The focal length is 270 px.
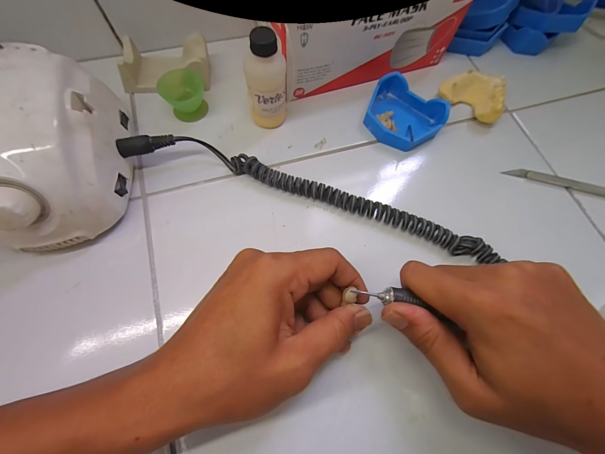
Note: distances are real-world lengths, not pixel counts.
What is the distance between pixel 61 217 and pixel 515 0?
0.500 meters

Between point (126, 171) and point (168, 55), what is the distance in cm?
18.3

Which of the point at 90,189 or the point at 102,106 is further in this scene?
the point at 102,106

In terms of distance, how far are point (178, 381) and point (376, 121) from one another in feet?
0.883

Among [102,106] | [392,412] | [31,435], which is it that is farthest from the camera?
[102,106]

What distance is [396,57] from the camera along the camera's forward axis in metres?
0.294

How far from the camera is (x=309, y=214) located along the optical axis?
25.0 cm

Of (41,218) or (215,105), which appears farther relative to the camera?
(215,105)

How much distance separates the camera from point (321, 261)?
6.83 inches

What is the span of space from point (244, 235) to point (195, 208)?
0.172 feet

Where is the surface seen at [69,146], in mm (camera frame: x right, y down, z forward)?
(-166, -57, 192)

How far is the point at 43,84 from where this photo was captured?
190mm

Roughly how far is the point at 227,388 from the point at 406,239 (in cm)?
18.4

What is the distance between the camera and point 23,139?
178mm

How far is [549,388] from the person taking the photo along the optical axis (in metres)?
0.135

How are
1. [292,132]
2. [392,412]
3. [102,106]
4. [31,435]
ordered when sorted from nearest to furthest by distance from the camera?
[31,435] < [392,412] < [102,106] < [292,132]

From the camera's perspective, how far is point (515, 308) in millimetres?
147

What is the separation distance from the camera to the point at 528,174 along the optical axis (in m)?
0.273

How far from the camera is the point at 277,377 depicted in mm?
140

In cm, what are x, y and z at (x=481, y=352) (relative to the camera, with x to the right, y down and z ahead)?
(10.1, 7.0, 15.1)

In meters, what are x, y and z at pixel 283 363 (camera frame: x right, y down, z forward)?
(-0.010, 0.073, 0.144)

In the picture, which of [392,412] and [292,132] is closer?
[392,412]

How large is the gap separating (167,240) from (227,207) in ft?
0.194
